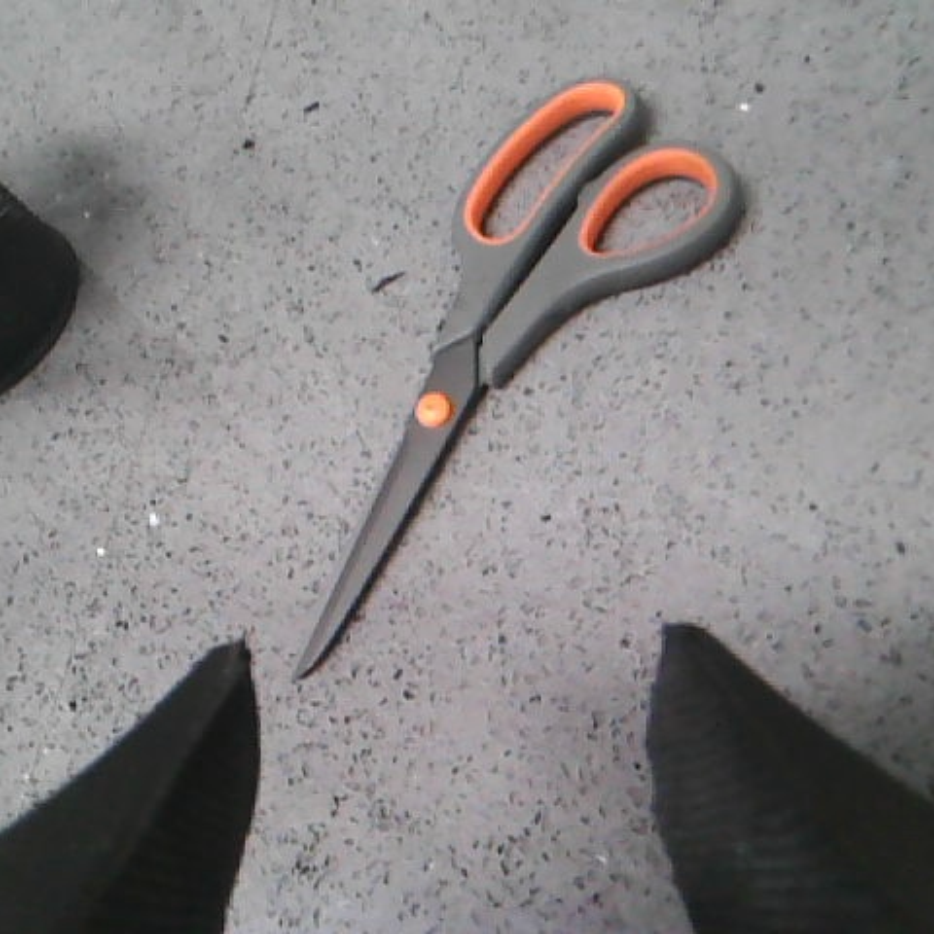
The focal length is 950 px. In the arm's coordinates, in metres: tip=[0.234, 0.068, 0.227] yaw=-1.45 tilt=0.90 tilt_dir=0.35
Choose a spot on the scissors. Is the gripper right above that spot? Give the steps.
Scissors: pixel (532, 277)
Where the gripper would land: (615, 825)
Gap right in the picture ≈ -0.004 m
Gap up in the picture ≈ 0.146 m
Picture right, in the arm's axes = (cos(yaw), sin(yaw)) = (cos(-1.45), sin(-1.45)) = (0.121, -0.993)
Picture up, in the arm's axes = (-sin(yaw), cos(yaw)) = (0.993, 0.121)
Move = gap right × picture right + gap up × picture up = -0.004 × (0.121, -0.993) + 0.146 × (0.993, 0.121) = (0.144, 0.022) m
Goal = tip + move = (0.234, 0.068) + (0.144, 0.022) = (0.378, 0.090) m
Length of the move = √(0.144² + 0.022²) = 0.146 m
Lined up (within 0.02 m)? 0.146 ≥ 0.02, so no
